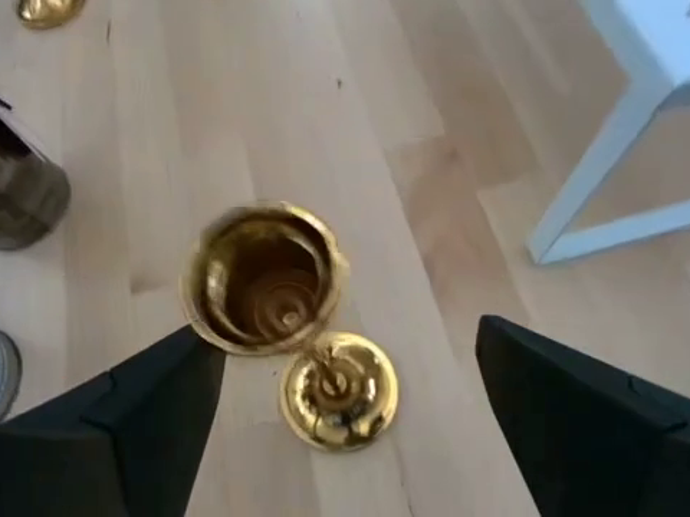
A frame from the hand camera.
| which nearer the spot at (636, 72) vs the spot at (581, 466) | spot at (581, 466) |
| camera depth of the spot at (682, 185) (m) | 0.297 |
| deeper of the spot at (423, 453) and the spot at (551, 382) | spot at (423, 453) |
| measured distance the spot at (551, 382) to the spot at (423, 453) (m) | 0.186 |
